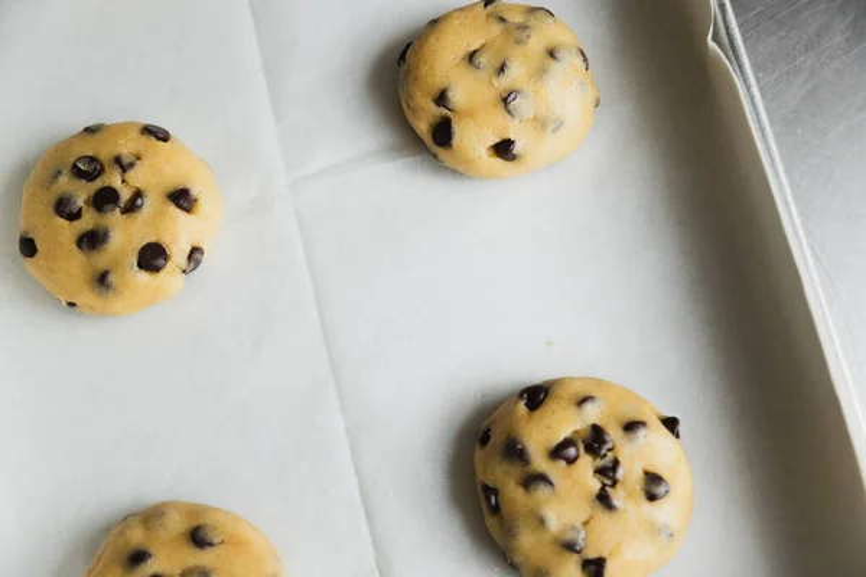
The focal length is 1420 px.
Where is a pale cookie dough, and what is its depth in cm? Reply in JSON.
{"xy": [117, 218], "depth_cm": 38.8}
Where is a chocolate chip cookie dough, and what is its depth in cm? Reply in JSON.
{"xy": [582, 479], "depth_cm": 37.0}
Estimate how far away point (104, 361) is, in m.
0.405
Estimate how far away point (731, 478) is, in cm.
39.0
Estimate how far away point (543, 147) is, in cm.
39.5
